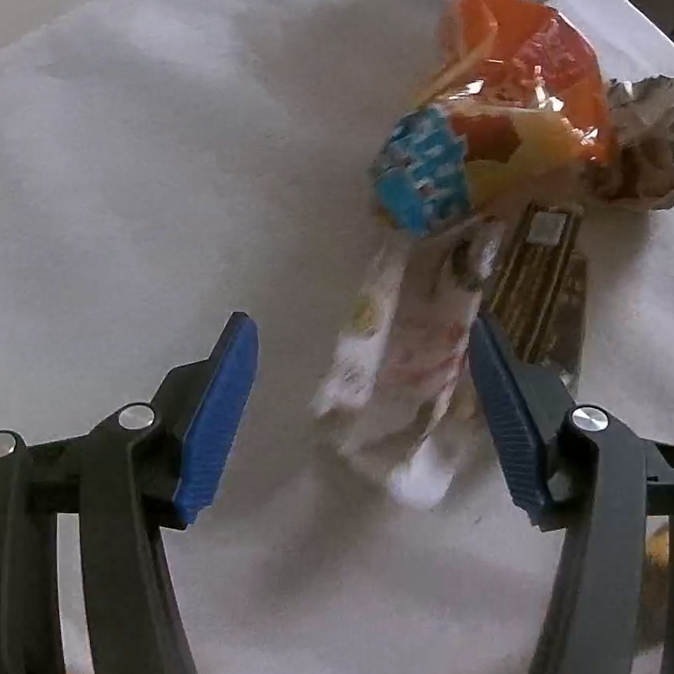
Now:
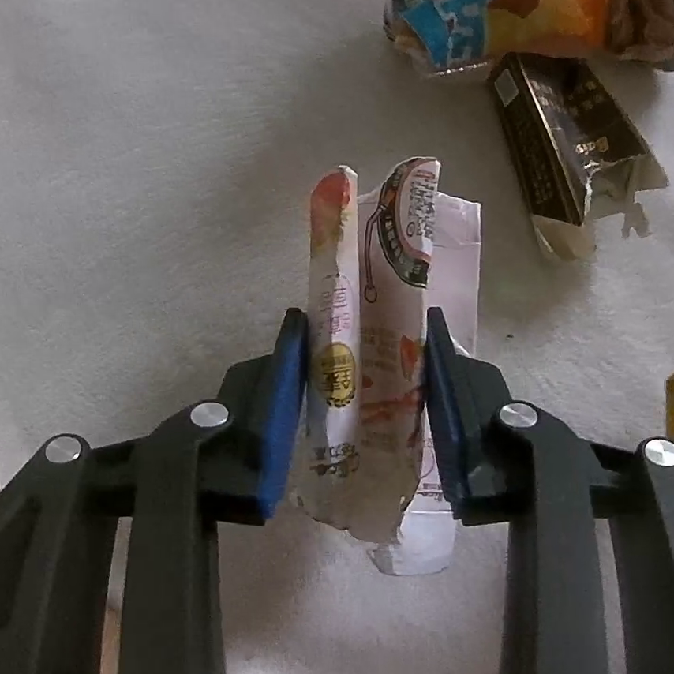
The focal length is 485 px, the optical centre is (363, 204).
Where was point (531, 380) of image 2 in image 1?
[496, 543]
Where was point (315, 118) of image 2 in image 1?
[289, 315]
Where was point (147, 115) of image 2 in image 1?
[129, 312]
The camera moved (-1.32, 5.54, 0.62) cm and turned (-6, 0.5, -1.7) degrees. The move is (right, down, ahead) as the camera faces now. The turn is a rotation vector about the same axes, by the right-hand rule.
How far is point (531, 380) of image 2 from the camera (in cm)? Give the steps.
In image 1: (496, 543)
Lens distortion: too large to triangulate
Depth by eye: about 15.9 cm
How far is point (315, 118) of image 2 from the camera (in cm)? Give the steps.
In image 1: (289, 315)
Lens distortion: small
With the camera's turn undone = (289, 315) rotated by (6, -0.5, 1.7) degrees = (284, 260)
Disparity in y = 260 - 118 = 142 px
Pixels from centre = 260 - 204 = 56 px
Depth = (focal length * move down - pixels from centre * move ahead) / disparity = (485 * 5.54 - 56 * 0.62) / 142 = (2686.9 - 34.72) / 142 = 2652.18 / 142 = 18.7 cm
